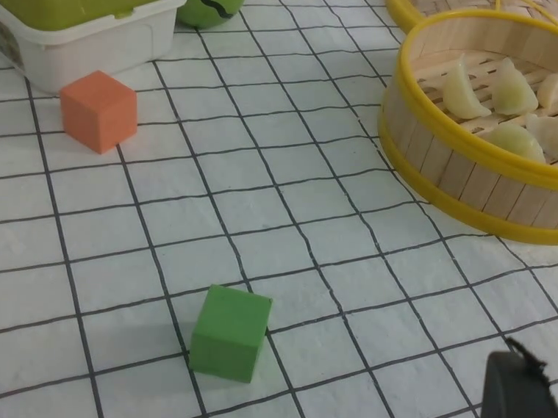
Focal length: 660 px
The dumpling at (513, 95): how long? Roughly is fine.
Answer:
43 millimeters.
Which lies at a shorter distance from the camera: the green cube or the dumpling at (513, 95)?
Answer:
The green cube.
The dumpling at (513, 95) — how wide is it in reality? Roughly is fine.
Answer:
30 millimeters.
